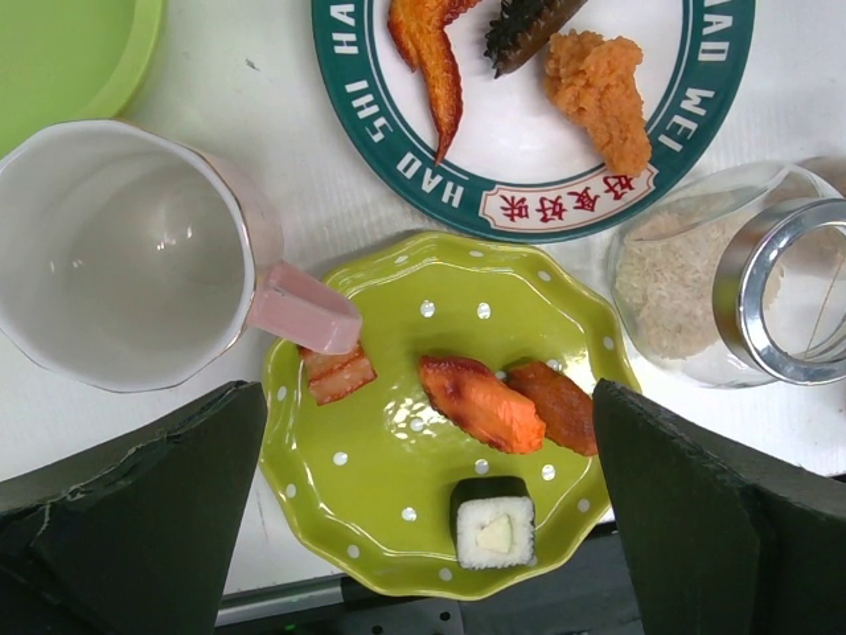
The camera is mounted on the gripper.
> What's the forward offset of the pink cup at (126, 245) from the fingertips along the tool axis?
10.1 cm
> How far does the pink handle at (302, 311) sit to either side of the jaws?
4.2 cm left
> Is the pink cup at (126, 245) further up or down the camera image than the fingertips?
up
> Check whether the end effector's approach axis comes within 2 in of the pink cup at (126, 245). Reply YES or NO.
NO
